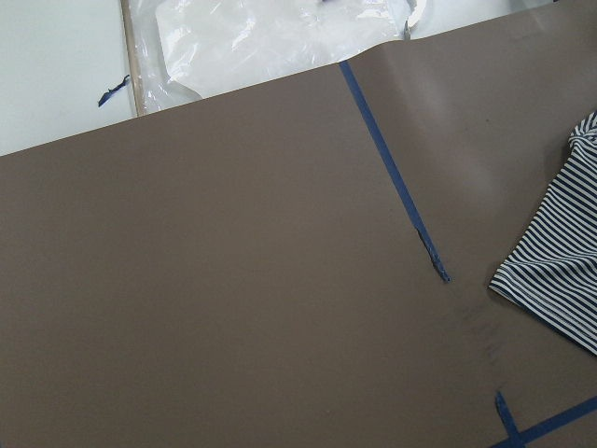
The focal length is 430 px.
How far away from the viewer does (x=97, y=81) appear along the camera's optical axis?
55.1cm

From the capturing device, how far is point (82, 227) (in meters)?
0.399

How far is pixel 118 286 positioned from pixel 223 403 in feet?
0.452

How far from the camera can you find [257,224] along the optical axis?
1.347 ft

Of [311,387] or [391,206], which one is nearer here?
[311,387]

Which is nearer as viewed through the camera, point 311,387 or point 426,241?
point 311,387

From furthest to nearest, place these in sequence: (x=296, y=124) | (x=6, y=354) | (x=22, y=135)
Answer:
1. (x=22, y=135)
2. (x=296, y=124)
3. (x=6, y=354)

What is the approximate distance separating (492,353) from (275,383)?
0.196 metres

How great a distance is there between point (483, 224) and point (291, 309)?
206 millimetres

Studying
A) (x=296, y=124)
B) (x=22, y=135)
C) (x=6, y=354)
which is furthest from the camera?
(x=22, y=135)

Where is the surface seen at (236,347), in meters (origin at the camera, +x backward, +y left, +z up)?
(-0.378, 0.054, -0.105)

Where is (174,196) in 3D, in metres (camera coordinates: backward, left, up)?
(-0.413, 0.118, 0.029)

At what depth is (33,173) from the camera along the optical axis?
411mm

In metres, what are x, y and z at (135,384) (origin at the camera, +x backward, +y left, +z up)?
(-0.364, 0.137, -0.132)

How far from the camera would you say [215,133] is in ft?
1.426

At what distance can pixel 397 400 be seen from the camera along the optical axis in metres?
0.374

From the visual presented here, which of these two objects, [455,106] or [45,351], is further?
[455,106]

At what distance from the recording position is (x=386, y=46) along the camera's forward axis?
18.70 inches

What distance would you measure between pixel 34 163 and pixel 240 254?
0.710 ft

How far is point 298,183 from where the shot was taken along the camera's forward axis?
1.395ft

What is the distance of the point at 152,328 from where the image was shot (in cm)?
37.8

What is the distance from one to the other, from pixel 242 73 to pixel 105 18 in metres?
0.201
